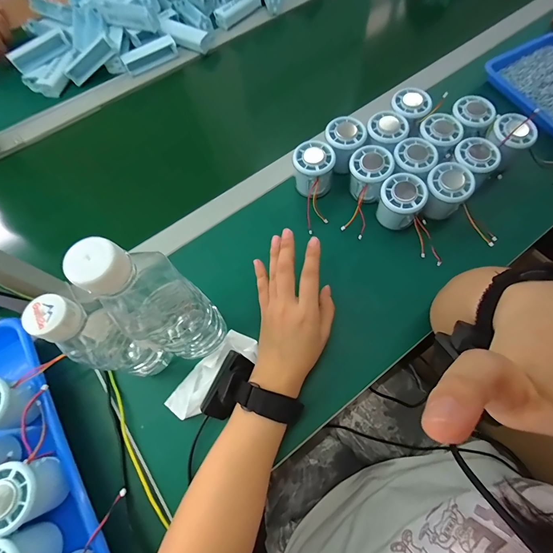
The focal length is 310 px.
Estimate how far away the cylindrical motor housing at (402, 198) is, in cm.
41.2
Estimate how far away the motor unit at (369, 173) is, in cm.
42.9
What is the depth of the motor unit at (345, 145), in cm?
45.1
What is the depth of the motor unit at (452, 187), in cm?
41.5
